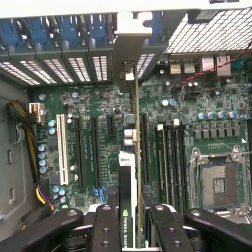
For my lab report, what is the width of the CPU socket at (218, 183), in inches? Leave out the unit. 2.0
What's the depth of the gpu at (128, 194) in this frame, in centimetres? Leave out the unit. 13.2
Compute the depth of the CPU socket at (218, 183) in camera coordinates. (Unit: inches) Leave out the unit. 10.6
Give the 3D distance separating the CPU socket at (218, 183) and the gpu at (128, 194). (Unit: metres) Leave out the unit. 0.187
